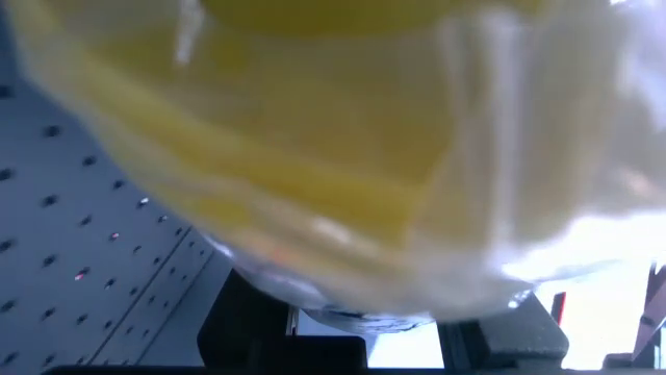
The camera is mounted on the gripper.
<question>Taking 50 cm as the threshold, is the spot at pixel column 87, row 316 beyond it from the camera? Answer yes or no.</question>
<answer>no</answer>
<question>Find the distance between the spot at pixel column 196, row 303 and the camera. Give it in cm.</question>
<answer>29.8</answer>
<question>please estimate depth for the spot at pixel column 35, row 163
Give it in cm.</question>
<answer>14.9</answer>
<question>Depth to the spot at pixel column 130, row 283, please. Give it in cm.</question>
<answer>23.8</answer>
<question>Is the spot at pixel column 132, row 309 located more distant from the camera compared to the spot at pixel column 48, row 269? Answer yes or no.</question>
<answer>yes</answer>
